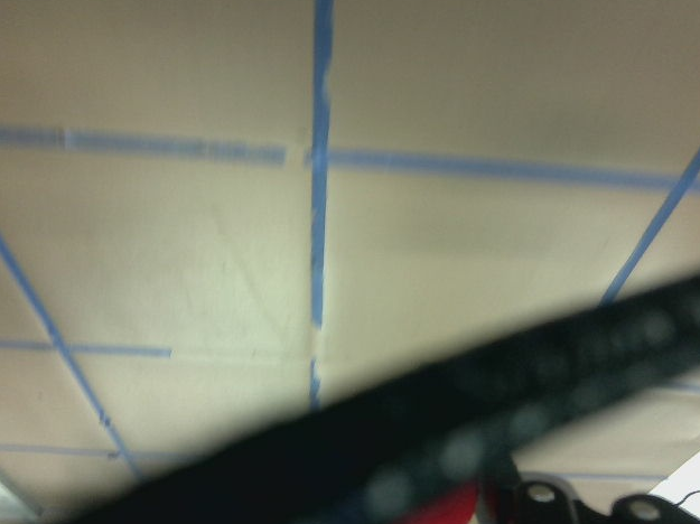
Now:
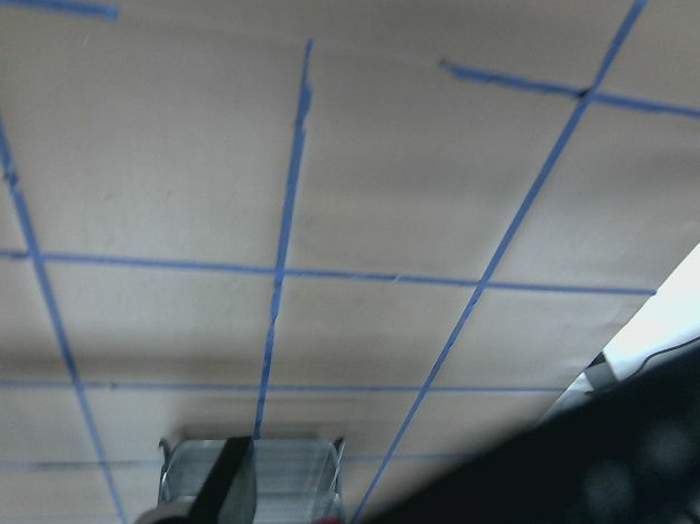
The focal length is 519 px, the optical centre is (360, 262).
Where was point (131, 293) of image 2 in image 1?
hidden
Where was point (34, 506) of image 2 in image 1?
out of view
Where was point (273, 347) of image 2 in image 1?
hidden
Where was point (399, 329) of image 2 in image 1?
hidden
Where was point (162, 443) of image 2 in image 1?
out of view
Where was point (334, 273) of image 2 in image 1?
hidden
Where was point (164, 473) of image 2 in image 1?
out of view
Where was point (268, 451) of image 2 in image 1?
out of view
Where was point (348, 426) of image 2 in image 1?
out of view
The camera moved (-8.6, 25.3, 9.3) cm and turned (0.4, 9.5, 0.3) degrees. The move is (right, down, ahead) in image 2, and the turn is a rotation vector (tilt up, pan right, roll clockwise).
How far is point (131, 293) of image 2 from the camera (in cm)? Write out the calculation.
Match in image 1: hidden, so can't triangulate
Estimated depth ≈ 56.5 cm
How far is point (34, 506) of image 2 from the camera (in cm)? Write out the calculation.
Match in image 1: out of view, so can't triangulate
Estimated depth ≈ 94.1 cm
